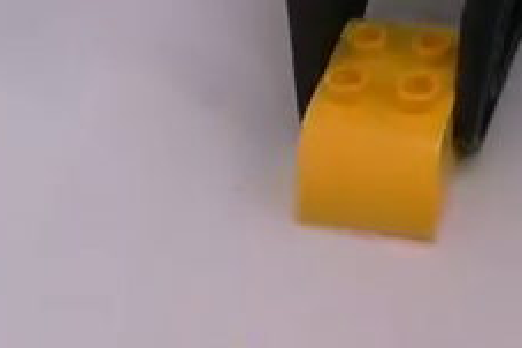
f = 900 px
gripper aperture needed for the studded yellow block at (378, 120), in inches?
1.3 in
